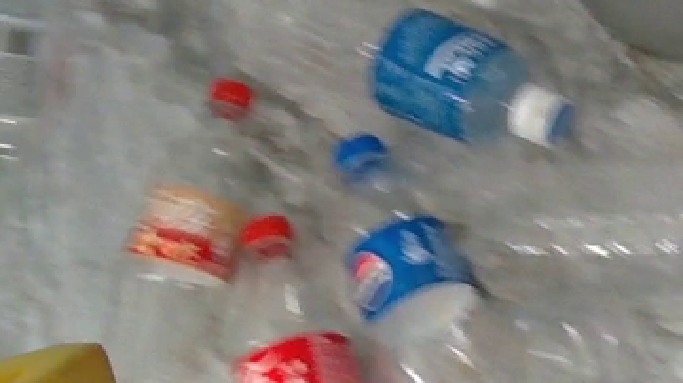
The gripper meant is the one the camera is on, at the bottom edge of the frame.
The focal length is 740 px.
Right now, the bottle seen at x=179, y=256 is 0.381 m from the gripper tips.
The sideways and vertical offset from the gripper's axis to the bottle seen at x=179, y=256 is 0.161 m to the left and 0.198 m down.
